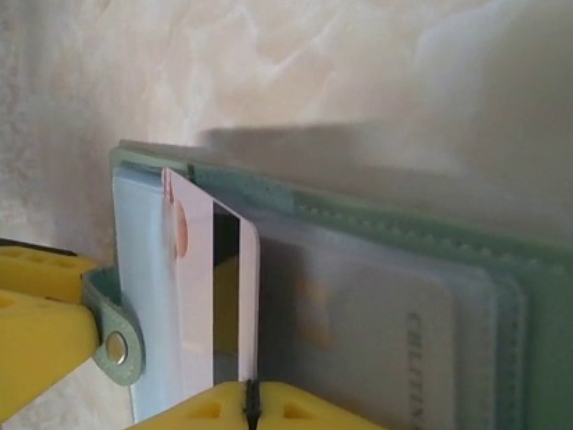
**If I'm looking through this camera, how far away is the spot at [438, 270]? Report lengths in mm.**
78 mm.

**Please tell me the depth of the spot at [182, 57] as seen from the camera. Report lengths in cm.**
13.7 cm.

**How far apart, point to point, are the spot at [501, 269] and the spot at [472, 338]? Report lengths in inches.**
0.4 in.

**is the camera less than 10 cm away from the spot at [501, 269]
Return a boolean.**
True

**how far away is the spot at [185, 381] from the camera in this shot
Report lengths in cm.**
13.3 cm.

